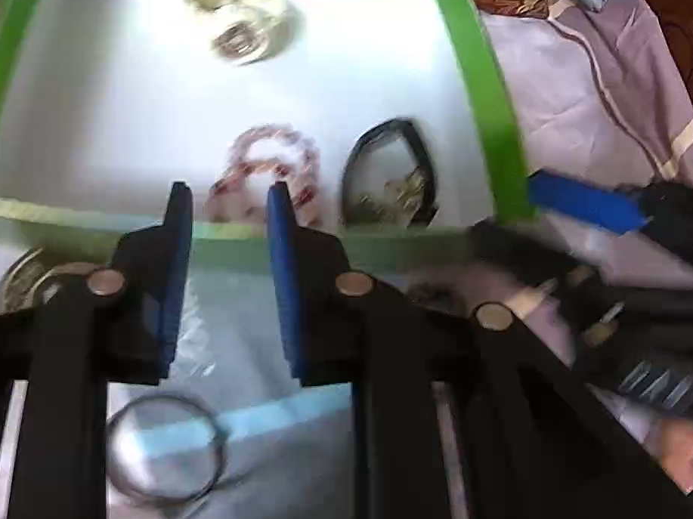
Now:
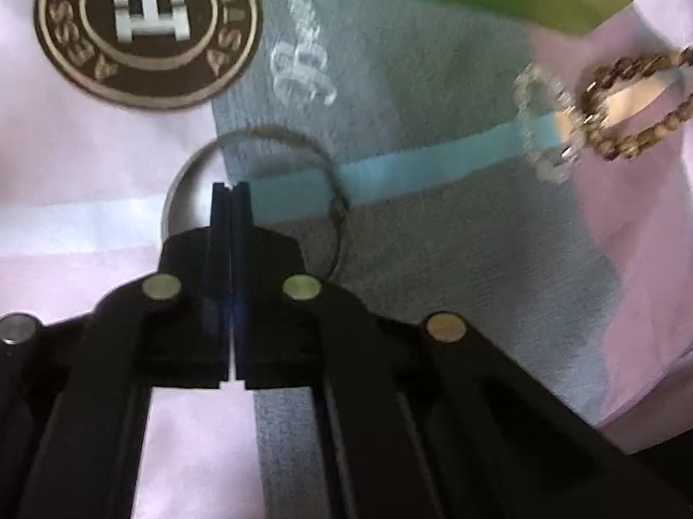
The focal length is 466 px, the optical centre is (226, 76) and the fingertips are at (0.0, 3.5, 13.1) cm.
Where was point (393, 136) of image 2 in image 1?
[257, 394]
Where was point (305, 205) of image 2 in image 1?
[192, 441]
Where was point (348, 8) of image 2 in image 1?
[228, 298]
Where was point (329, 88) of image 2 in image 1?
[207, 363]
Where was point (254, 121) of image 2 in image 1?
[152, 391]
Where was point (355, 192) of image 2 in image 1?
[230, 430]
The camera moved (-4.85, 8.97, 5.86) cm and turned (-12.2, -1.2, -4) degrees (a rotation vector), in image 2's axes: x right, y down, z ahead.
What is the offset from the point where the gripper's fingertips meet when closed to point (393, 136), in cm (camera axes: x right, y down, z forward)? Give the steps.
In image 1: (257, 394)
Lens distortion: noticeable, but triangulation still works here
Without the rotation = (257, 394) rotated by (12.2, 1.2, 4) degrees = (246, 267)
Shift in x = 246 - 393 = -147 px
Pixels from centre = 246 - 226 = 20 px
Depth = (focal length * move right - pixels from centre * move ahead) / shift = (466 * (-4.85) - 20 * 5.86) / (-147) = (-2260.1 - 117.2) / (-147) = -2377.3 / (-147) = 16.2 cm
Right of the camera: about 6.1 cm
Down from the camera: about 2.2 cm
From the fingertips = (right, down, depth) - fingertips = (6.1, 2.2, 16.2) - (0.0, 3.5, 13.1) = (6.1, -1.3, 3.1) cm
Between the fingers? no
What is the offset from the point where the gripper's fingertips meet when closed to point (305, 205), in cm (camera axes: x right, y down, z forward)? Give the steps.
In image 1: (192, 441)
Lens distortion: too large to triangulate
Depth: about 14.1 cm
Right of the camera: about 2.5 cm
Down from the camera: about 4.1 cm
From the fingertips = (right, down, depth) - fingertips = (2.5, 4.1, 14.1) - (0.0, 3.5, 13.1) = (2.5, 0.6, 1.0) cm
Between the fingers? maybe
